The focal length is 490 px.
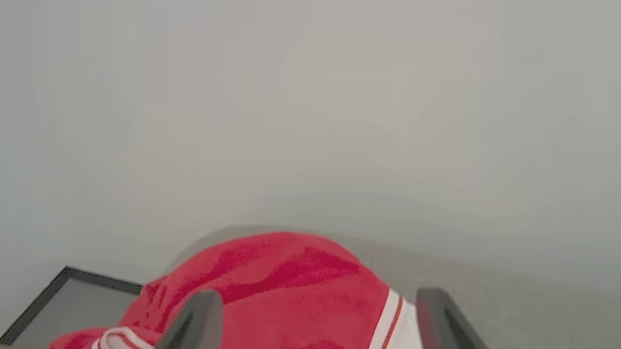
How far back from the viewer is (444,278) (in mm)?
435

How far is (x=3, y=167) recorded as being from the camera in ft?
2.197

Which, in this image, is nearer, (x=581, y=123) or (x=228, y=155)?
(x=581, y=123)

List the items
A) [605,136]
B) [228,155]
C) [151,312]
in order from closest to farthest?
[151,312] < [605,136] < [228,155]

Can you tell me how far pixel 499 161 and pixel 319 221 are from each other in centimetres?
23.3

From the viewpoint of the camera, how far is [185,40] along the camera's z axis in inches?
21.41

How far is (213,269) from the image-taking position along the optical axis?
1.150 ft

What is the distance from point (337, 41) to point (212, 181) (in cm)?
26.6

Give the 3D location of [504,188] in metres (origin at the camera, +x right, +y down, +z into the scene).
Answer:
(0.211, 0.016, 0.526)

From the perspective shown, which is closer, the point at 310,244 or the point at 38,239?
the point at 310,244

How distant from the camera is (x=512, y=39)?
1.456 feet

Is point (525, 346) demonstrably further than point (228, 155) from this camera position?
No

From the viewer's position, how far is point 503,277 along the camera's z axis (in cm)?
44.4

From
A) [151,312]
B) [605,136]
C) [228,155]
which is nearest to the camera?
[151,312]

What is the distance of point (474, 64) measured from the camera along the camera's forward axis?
0.466 metres

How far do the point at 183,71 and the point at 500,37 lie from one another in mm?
337

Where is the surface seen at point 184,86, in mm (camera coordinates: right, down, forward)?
(-146, -100, 578)

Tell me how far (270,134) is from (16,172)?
1.263 feet

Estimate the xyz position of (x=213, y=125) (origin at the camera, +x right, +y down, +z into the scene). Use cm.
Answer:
(-11.6, -5.7, 59.5)

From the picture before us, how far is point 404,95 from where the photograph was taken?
503 millimetres

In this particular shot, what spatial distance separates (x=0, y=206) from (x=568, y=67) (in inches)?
28.34

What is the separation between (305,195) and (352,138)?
4.24 inches

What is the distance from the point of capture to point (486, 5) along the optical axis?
17.06 inches
